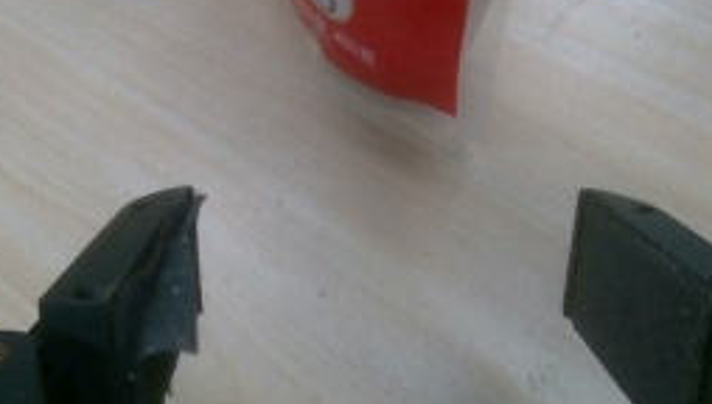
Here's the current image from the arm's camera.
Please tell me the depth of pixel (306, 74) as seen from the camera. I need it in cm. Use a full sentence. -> From where the picture was taken, pixel (306, 74) is about 17.5 centimetres away.
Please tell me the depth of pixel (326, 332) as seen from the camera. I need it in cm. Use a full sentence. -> From where the picture was taken, pixel (326, 332) is about 13.7 centimetres away.
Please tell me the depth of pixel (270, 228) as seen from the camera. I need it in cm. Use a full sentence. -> From where the picture was taken, pixel (270, 228) is about 15.0 centimetres away.
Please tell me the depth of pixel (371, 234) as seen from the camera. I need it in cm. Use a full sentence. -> From where the picture was taken, pixel (371, 234) is about 14.9 centimetres away.
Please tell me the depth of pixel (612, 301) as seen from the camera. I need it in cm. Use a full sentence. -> From where the picture was taken, pixel (612, 301) is about 9.0 centimetres away.
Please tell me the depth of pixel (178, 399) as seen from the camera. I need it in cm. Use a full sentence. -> From where the picture was taken, pixel (178, 399) is about 13.0 centimetres away.
